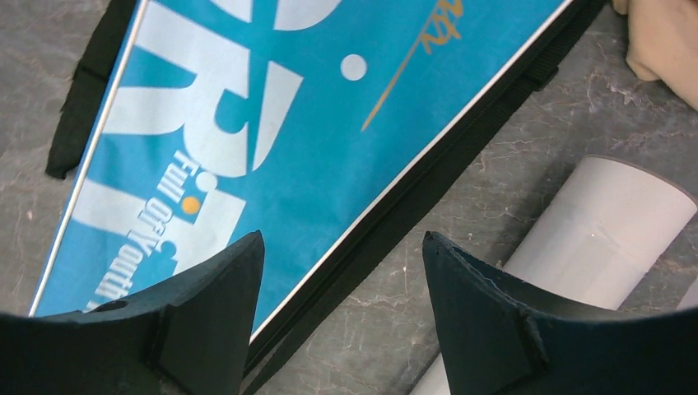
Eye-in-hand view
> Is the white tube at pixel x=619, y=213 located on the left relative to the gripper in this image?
No.
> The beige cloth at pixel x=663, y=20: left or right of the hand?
Right, as far as I can tell.
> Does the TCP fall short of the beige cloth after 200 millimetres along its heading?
No.
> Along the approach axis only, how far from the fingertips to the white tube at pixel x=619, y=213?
39 millimetres forward.
